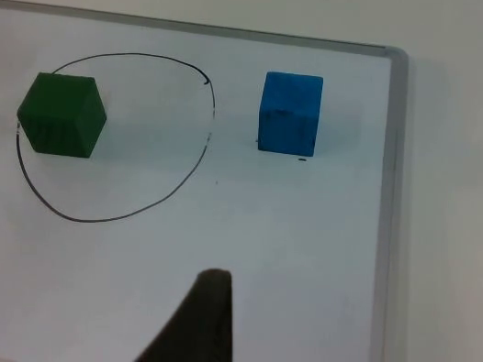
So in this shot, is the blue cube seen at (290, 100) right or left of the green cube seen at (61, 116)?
Right

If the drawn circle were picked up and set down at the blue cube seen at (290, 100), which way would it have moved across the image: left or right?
Right

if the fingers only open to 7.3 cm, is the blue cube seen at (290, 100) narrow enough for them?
Yep

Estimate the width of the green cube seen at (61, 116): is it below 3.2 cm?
Nope

